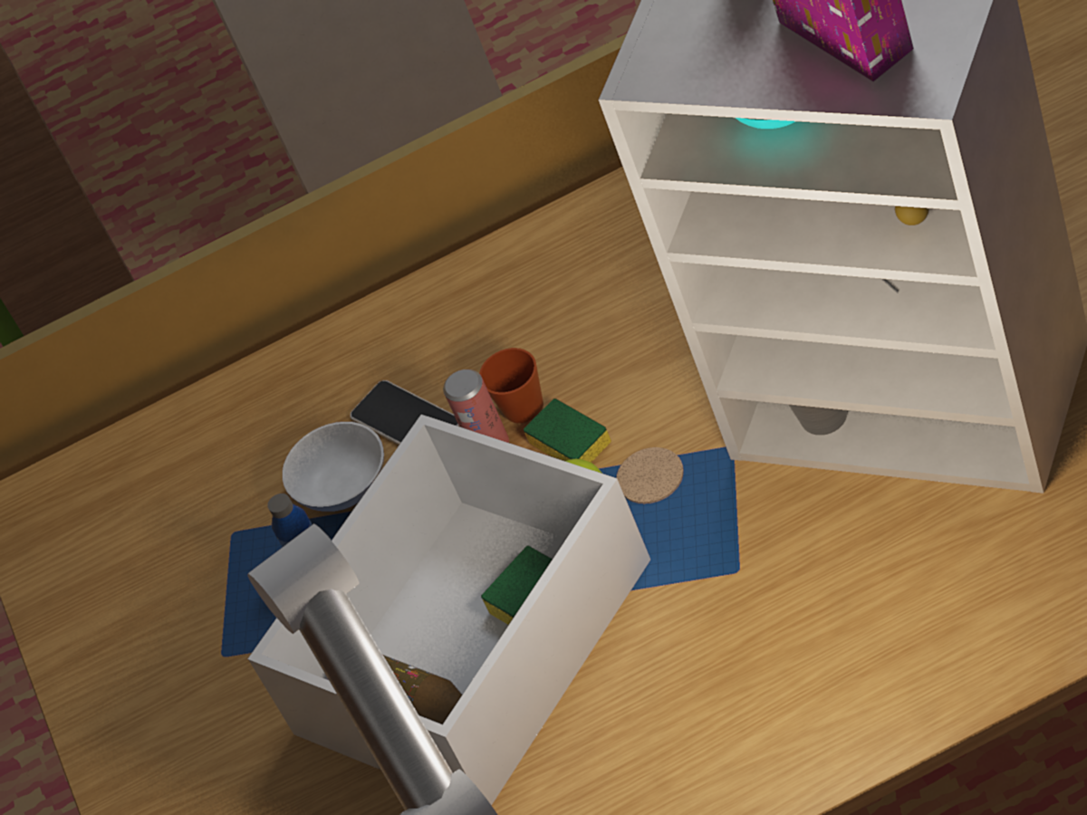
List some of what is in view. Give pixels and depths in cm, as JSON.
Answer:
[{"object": "can", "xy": [474, 405], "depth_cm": 396.5}, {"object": "sponge", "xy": [566, 433], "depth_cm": 400.4}]

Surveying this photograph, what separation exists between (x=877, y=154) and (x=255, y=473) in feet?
3.600

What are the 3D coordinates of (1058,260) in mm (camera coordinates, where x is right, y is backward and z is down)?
(627, -3735, -179)

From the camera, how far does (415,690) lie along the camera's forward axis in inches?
148.24

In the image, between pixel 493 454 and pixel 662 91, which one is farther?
pixel 493 454

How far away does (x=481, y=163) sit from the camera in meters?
4.267

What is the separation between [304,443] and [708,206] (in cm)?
73.9

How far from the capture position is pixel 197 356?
14.116 feet

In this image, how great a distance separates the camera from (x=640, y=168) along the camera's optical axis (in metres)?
3.538

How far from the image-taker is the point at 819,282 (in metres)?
3.717

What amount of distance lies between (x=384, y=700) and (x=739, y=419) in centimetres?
88.4

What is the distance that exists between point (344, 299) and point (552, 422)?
0.463m

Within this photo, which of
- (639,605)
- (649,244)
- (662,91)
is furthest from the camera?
(649,244)

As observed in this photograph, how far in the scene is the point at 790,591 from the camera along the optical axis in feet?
12.417

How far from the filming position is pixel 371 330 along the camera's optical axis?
4261 mm

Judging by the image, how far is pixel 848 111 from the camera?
10.927 ft

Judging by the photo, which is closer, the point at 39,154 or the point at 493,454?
the point at 493,454

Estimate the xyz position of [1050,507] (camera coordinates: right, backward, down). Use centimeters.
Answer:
(62.1, -375.8, 12.3)
